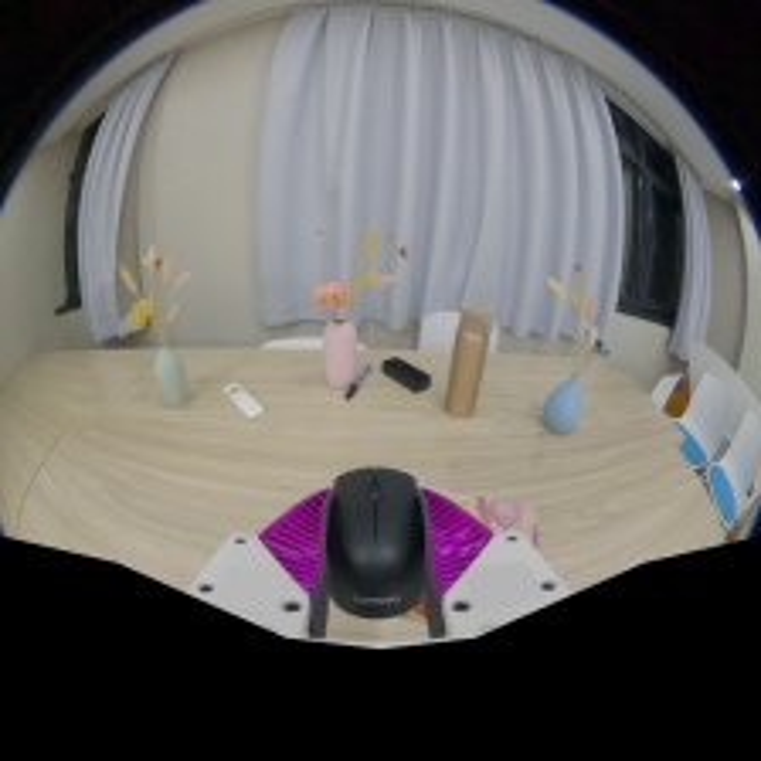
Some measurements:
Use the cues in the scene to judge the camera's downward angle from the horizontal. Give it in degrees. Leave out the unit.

30

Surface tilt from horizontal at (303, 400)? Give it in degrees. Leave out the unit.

0

